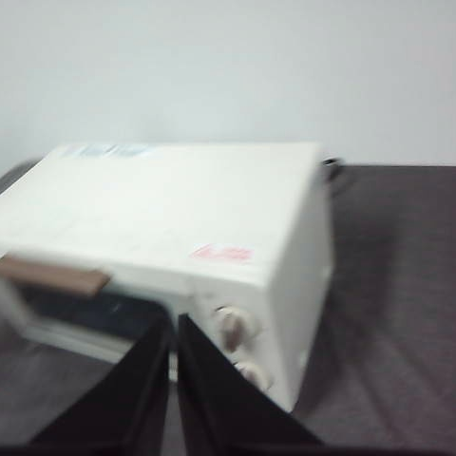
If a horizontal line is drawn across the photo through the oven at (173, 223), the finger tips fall below it.
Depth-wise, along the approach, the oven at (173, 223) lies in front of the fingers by 0.258 m.
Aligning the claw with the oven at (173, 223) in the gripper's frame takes 0.002 m right and 0.065 m down.
